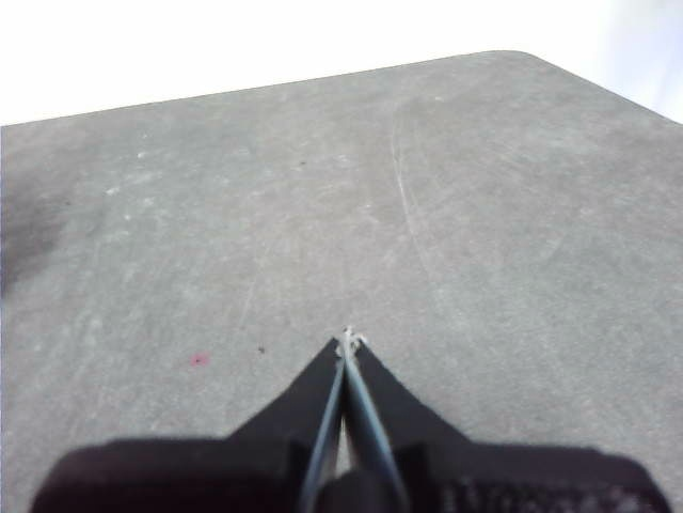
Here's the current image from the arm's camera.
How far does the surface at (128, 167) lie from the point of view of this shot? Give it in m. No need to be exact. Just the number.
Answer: 0.52
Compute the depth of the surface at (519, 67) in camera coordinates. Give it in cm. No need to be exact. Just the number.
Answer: 69
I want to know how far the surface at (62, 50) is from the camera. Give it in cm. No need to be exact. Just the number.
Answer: 63
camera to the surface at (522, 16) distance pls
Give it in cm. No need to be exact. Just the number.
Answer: 73
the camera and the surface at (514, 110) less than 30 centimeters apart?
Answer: No
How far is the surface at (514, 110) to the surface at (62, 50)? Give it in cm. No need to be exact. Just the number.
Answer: 58
